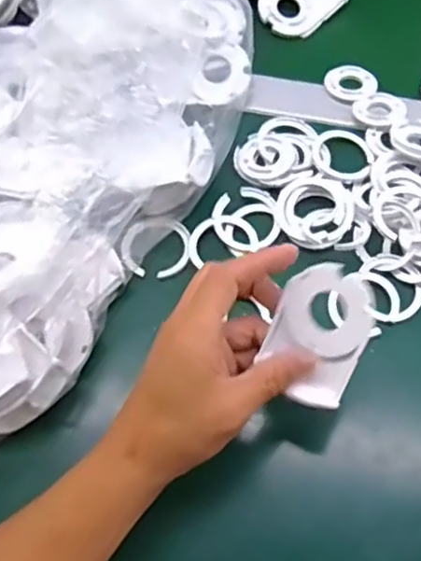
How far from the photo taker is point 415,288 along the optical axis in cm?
43.2

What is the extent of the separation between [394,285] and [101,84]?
0.26 metres

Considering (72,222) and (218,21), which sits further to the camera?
(218,21)

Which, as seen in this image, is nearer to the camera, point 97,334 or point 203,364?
point 203,364

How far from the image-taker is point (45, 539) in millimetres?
332

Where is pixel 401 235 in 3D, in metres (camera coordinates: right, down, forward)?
(0.143, -0.033, 0.440)

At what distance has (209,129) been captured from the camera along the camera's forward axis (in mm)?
478

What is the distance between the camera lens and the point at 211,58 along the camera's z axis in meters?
0.53

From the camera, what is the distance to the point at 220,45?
52.7 cm

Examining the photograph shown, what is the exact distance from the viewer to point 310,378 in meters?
0.35

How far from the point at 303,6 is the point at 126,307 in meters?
0.32

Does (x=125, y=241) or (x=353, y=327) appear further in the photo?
(x=125, y=241)

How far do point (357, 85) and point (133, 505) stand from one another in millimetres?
386

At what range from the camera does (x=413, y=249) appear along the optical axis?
1.419 ft

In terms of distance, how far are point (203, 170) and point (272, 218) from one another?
0.06 meters

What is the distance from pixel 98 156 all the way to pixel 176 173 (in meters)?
0.06

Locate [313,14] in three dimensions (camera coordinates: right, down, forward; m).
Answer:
(0.096, -0.237, 0.568)

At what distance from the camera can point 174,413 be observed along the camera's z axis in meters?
0.33

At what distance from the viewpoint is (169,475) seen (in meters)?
0.34

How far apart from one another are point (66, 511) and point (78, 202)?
0.627 ft

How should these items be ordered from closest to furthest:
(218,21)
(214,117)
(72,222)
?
(72,222) → (214,117) → (218,21)

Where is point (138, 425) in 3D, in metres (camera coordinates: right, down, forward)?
(-0.037, 0.079, 0.333)

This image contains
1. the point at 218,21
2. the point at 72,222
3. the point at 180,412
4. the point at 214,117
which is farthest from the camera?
the point at 218,21
